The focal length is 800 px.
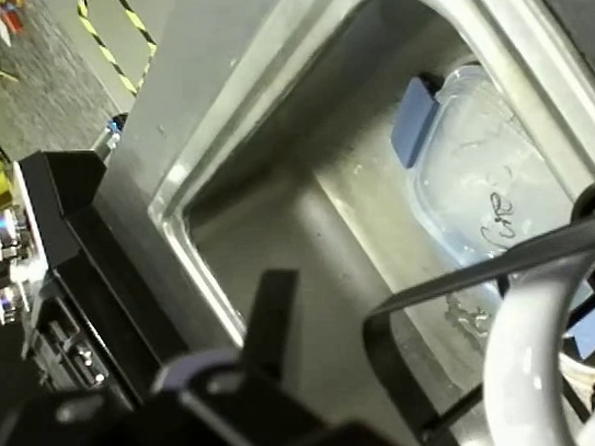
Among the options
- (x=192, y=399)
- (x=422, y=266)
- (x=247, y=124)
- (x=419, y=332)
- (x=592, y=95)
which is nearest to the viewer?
(x=192, y=399)

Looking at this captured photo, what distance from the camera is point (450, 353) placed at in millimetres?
721

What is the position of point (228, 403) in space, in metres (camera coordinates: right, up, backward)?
(-0.009, -0.024, -0.110)

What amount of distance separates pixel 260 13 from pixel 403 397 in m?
0.27

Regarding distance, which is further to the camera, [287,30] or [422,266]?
[422,266]

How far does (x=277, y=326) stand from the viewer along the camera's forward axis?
5.17 inches

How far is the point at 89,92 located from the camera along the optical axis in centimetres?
359.5

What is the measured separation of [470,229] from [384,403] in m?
0.24

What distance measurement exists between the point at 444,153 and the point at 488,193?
46 millimetres

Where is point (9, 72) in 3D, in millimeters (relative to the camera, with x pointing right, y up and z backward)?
(-1522, 803, -4447)

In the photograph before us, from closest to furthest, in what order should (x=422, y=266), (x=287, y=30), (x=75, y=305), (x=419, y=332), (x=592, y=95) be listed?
(x=592, y=95) < (x=287, y=30) < (x=422, y=266) < (x=419, y=332) < (x=75, y=305)

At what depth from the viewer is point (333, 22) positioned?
1.279ft

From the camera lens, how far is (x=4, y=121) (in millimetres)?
5107

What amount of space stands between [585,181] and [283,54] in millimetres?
196

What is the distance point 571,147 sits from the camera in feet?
0.98

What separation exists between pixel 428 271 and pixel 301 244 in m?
0.14

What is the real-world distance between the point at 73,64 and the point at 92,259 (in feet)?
9.34

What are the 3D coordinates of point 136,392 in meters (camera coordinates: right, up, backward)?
(-0.169, -0.181, -0.878)

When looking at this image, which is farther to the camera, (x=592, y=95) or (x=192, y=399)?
(x=592, y=95)

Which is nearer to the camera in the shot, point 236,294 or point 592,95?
point 592,95

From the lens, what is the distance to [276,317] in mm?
134

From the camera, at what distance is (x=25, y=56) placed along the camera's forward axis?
4.06 m

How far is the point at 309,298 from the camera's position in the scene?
0.76m
